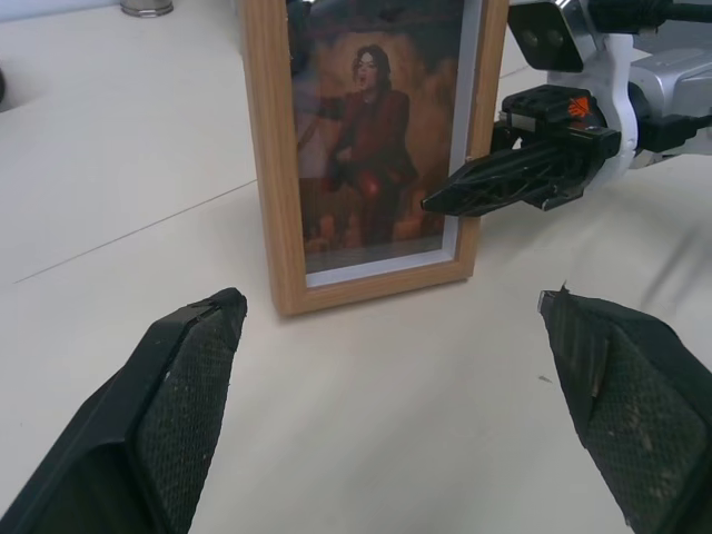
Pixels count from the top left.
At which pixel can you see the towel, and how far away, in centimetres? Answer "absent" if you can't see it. absent
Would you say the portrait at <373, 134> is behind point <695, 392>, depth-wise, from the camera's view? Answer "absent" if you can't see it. yes
